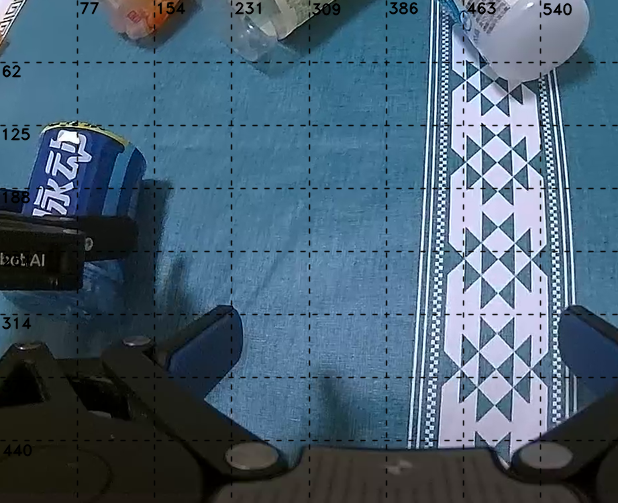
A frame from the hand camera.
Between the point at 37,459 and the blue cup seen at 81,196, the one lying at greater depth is the blue cup seen at 81,196.
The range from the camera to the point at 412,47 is 26.2 cm.
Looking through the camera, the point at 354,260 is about 23.0 cm away.
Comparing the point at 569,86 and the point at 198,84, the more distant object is the point at 198,84.
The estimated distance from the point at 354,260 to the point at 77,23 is 31.2 cm.
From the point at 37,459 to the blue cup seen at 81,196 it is 17.8 cm.
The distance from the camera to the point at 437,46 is 25.8 cm.
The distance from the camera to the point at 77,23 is 35.3 cm.
